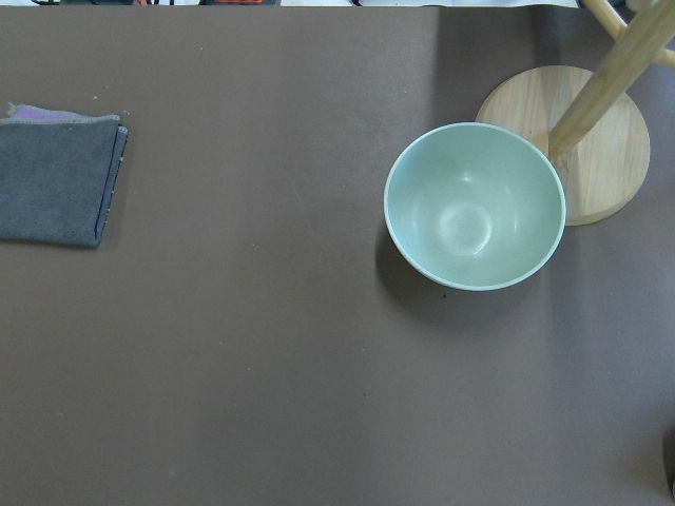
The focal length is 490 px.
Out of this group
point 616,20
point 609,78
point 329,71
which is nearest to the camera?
point 616,20

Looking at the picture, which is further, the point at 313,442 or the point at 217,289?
the point at 217,289

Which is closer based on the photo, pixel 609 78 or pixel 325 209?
pixel 609 78

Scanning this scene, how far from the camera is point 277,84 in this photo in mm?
468

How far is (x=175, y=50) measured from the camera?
19.09 inches

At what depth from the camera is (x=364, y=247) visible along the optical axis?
0.42 metres

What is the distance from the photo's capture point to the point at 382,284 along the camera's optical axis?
412 mm

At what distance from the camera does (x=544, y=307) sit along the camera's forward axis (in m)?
0.40

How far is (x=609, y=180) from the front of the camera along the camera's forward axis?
41.3 centimetres

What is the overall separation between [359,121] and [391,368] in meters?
0.22

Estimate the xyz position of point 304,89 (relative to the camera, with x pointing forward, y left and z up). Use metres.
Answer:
(0.465, 0.033, 0.155)

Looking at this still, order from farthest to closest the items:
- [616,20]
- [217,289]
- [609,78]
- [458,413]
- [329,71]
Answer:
[329,71]
[217,289]
[458,413]
[609,78]
[616,20]

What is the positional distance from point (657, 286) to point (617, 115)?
5.97 inches

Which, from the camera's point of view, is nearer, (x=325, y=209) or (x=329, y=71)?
(x=325, y=209)

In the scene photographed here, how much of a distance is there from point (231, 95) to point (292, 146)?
8.2cm

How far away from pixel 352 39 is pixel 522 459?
15.77 inches

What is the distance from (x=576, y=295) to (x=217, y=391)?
0.30 metres

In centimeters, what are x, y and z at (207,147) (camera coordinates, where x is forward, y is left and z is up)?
(45.5, 12.3, 9.7)

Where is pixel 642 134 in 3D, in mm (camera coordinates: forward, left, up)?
(423, -264, 102)

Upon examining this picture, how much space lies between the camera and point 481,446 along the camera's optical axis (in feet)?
1.23

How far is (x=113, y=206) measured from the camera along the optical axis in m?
0.44

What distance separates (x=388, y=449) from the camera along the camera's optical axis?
37.7cm

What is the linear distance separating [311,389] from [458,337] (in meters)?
0.13
